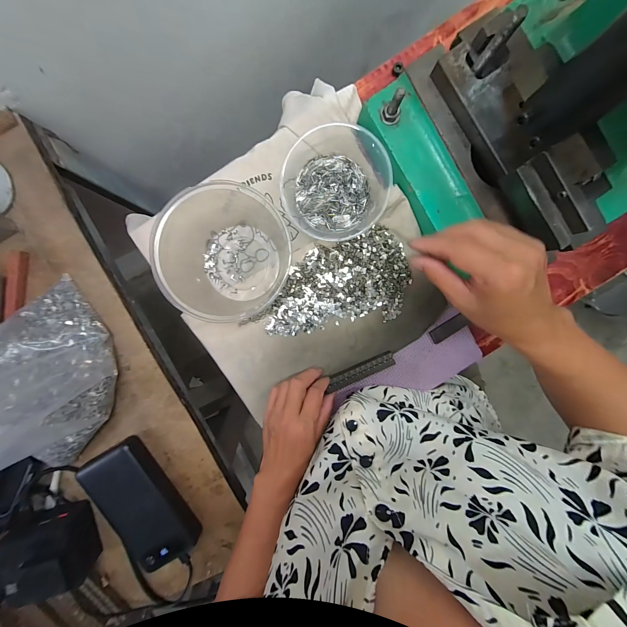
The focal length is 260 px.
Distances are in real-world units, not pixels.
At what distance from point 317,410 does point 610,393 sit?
26.8 centimetres

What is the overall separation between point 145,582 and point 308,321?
39.4 centimetres

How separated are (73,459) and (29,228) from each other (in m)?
0.283

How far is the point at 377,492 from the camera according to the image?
8.56 inches

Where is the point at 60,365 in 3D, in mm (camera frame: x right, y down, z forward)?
(-273, 56, 286)

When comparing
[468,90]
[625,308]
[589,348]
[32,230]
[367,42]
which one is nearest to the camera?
[589,348]

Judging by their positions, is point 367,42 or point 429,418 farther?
point 367,42

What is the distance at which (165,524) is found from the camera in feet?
1.072

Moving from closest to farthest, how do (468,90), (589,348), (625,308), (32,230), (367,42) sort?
1. (589,348)
2. (468,90)
3. (32,230)
4. (367,42)
5. (625,308)

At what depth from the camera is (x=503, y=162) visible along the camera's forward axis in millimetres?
259

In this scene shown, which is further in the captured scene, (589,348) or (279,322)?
(279,322)

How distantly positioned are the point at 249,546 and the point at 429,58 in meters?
0.555

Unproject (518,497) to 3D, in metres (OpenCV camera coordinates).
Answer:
(0.148, 0.133, 0.191)

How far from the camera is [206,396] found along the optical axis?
112.9cm

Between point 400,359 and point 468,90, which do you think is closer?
point 468,90

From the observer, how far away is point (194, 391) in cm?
109.7

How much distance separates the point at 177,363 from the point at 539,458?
110.0cm

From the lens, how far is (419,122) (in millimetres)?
285

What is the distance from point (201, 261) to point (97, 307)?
13.1cm

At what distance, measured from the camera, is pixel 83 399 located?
11.59 inches

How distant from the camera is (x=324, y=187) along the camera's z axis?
32.0 cm

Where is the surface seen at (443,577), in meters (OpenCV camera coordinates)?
(0.073, 0.149, 0.149)

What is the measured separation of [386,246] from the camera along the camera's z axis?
0.335 metres
